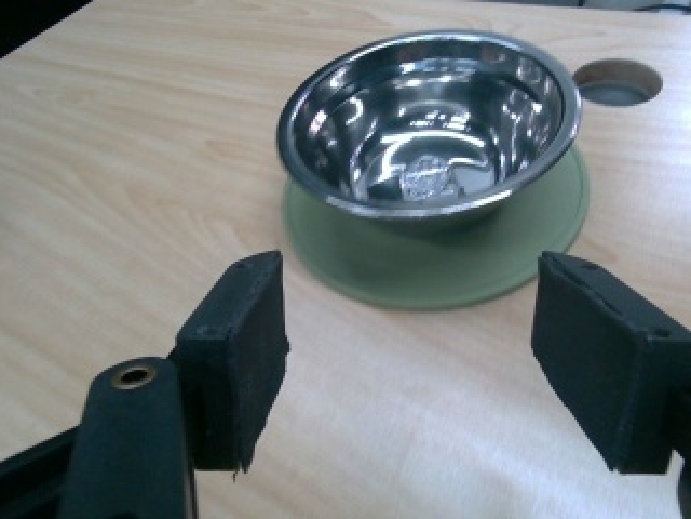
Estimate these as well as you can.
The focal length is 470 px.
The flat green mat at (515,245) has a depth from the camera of 213 millimetres.
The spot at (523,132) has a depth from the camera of 229 millimetres.
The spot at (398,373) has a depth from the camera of 191 millimetres.
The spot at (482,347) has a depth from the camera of 190 millimetres.
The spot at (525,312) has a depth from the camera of 195 millimetres.
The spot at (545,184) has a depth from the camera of 231 millimetres.
